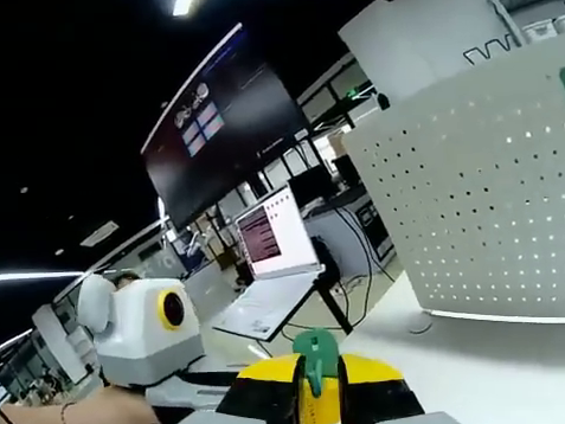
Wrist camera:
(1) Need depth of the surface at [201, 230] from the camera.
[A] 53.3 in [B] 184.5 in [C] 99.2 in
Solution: B
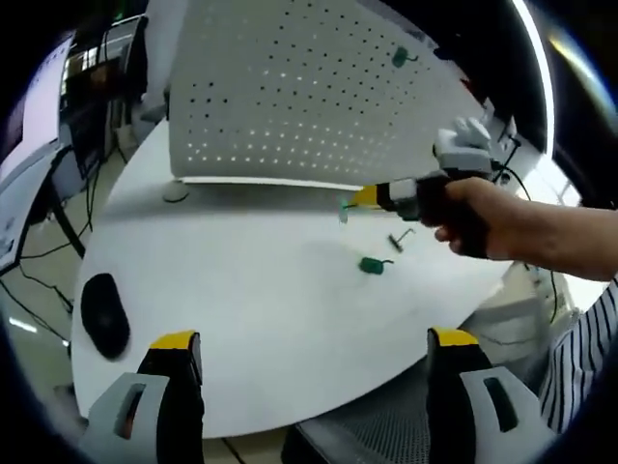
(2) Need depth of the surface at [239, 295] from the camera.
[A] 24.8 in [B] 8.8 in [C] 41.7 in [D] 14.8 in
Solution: B
